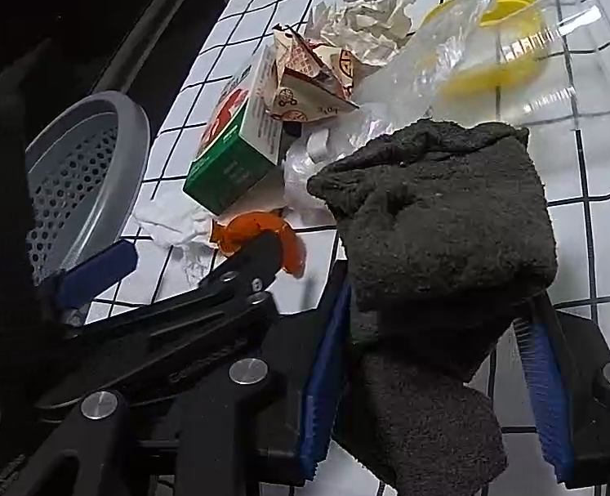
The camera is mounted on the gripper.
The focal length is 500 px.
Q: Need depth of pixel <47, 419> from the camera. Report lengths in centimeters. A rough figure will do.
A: Its depth is about 12 cm.
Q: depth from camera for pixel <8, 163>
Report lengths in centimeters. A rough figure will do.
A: Roughly 12 cm from the viewpoint.
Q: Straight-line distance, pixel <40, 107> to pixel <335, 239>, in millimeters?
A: Just about 544 mm.
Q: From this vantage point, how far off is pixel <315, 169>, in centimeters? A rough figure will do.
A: About 23 cm.
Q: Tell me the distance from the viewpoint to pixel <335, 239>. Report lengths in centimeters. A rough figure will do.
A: The depth is 25 cm.
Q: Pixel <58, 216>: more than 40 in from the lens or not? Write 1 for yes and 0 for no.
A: 0
